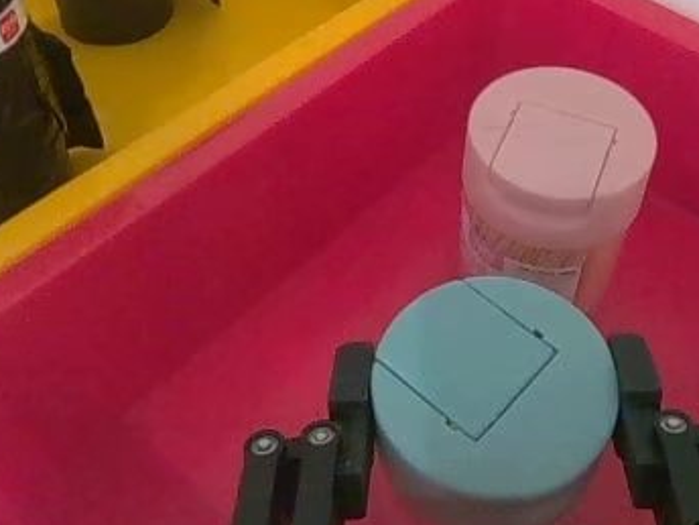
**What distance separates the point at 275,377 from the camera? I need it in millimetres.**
254mm

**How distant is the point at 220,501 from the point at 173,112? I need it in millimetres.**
161mm

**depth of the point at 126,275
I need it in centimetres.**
21.5cm

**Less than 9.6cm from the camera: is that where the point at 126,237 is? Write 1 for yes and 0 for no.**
0

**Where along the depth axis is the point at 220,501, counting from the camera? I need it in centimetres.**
23.4cm

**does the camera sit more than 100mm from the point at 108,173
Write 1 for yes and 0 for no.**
1

